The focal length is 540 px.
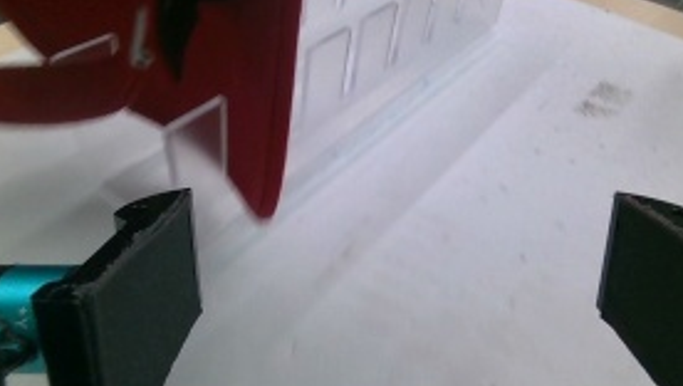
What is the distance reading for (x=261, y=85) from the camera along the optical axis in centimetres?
16.5

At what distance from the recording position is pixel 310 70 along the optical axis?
0.232 m

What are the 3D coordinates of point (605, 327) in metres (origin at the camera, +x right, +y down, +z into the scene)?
(0.108, 0.056, 0.219)

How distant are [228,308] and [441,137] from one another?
0.154 meters

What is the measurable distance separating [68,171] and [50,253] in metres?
0.050

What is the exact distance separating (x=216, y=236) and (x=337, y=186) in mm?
64

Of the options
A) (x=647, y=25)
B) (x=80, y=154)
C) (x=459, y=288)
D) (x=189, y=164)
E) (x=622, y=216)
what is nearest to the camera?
(x=622, y=216)

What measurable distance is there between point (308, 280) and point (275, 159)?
6.4 cm

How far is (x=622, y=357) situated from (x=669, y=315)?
0.483 ft

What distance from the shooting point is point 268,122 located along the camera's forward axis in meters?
0.171

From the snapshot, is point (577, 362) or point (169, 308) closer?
point (169, 308)

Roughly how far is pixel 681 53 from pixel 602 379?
0.315 metres

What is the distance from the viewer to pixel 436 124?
12.14 inches

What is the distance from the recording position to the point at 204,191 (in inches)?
8.64

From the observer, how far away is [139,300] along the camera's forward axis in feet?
0.251

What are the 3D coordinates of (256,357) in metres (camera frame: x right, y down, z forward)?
(-0.031, 0.060, 0.196)

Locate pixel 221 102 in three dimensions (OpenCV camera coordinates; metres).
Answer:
(-0.042, -0.032, 0.189)

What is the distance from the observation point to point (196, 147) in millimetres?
196

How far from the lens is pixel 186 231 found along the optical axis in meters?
0.096

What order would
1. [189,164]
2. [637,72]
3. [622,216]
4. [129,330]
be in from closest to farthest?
[129,330] < [622,216] < [189,164] < [637,72]

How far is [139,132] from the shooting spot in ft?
0.916

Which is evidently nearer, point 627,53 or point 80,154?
point 80,154
